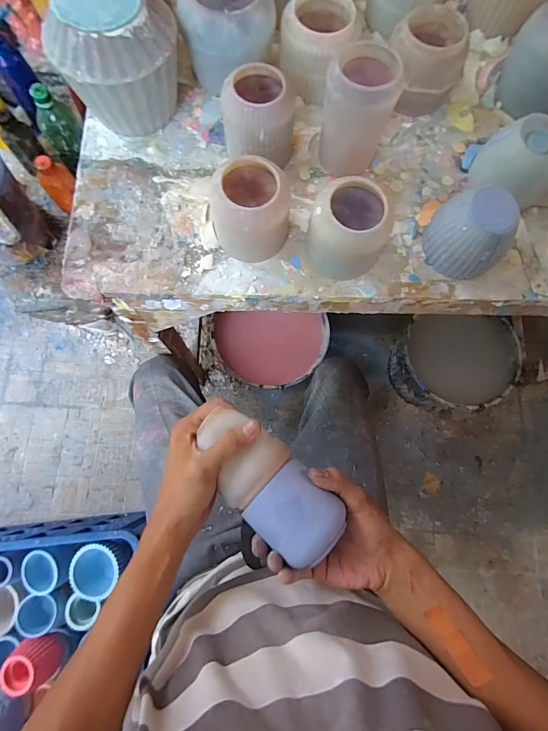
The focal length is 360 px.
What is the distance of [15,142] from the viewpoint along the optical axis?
74.9 centimetres

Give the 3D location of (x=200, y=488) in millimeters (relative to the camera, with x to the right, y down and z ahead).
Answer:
(-63, 105, 312)

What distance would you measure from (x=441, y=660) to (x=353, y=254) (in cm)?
37.7

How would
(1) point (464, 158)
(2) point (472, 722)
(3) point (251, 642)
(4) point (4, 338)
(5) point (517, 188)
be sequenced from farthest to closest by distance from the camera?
1. (4) point (4, 338)
2. (1) point (464, 158)
3. (5) point (517, 188)
4. (3) point (251, 642)
5. (2) point (472, 722)

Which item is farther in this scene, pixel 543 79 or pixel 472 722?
pixel 543 79

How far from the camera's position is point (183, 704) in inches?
10.85

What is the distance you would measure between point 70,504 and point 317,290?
1034 millimetres

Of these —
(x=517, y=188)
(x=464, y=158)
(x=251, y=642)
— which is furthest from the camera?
(x=464, y=158)

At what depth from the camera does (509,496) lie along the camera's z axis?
3.620 feet

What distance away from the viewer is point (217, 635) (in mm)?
327

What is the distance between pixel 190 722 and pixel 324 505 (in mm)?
174

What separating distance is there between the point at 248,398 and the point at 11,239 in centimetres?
72.6

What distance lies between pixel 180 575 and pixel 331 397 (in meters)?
0.380

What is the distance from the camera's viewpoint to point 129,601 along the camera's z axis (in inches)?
12.04

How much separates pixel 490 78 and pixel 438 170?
0.505 ft

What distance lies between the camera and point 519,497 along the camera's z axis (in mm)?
1099

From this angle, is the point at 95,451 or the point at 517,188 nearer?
the point at 517,188

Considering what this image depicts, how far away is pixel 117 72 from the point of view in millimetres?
346

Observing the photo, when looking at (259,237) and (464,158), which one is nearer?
(259,237)

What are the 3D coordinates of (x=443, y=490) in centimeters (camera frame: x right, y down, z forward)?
(50.9, 37.7, 109.8)

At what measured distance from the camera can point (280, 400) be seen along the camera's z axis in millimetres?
1142

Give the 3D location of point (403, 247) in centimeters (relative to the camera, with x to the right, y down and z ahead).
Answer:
(14.6, -13.3, 41.1)

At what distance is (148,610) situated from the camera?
31.3cm
